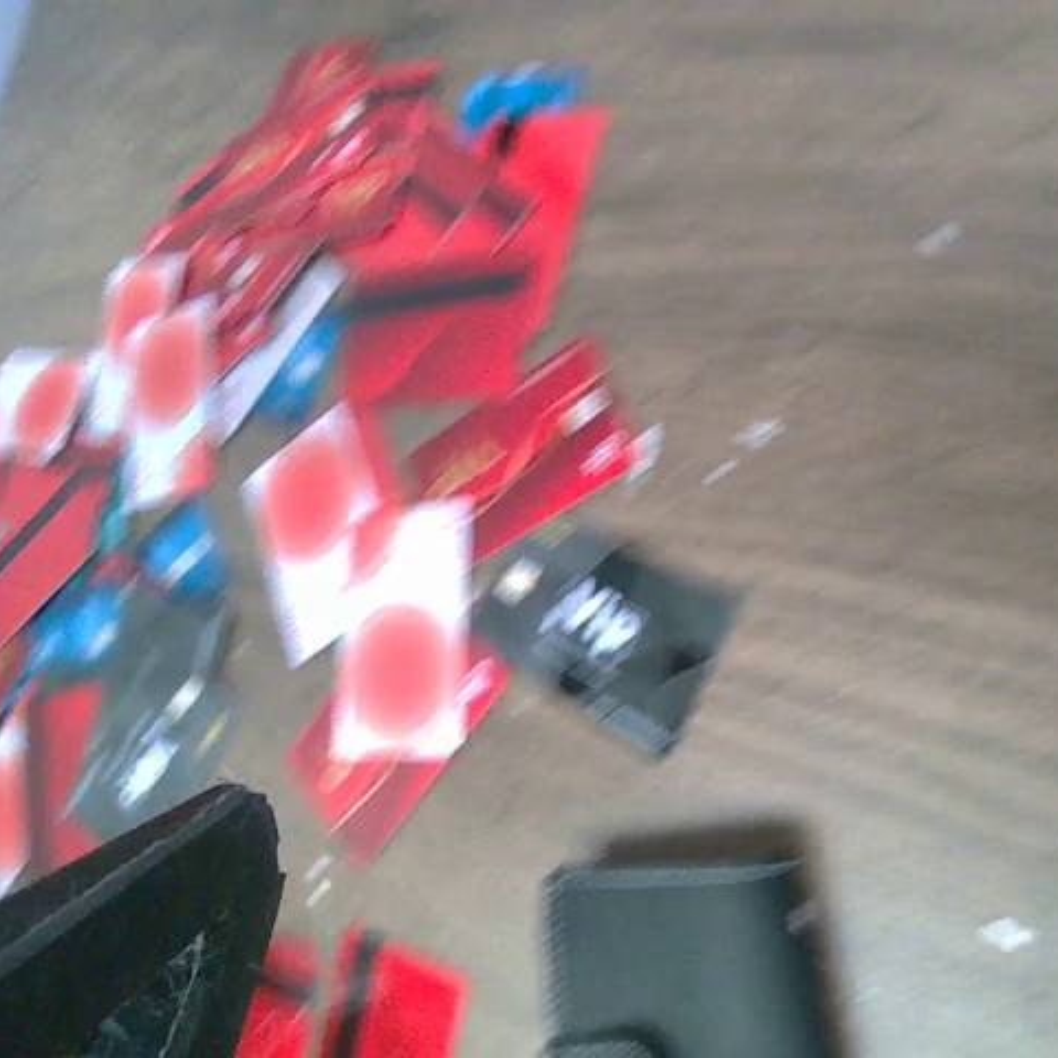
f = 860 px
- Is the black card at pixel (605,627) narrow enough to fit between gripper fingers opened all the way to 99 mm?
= yes
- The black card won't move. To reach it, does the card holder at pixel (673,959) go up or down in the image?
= up
